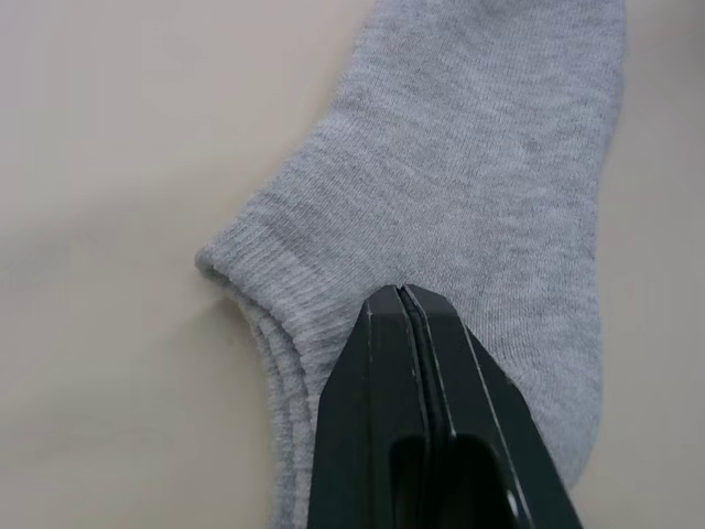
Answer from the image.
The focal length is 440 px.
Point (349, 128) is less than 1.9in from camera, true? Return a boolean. False
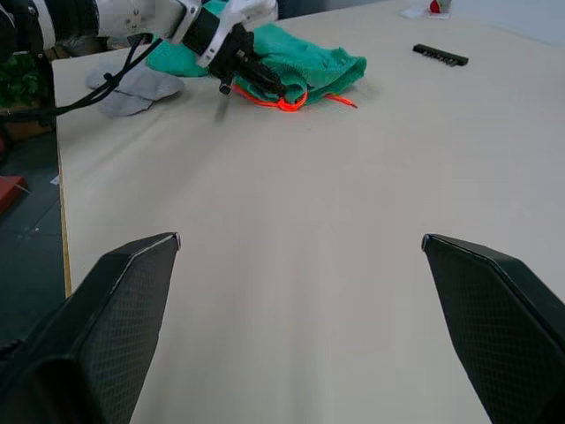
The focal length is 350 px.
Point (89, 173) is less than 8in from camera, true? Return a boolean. False
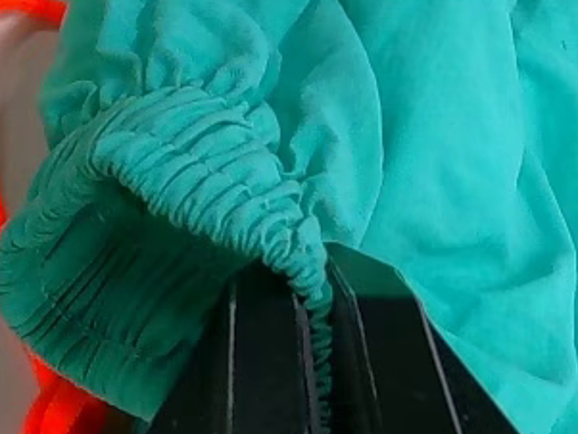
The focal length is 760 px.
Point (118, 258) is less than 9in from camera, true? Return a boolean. True
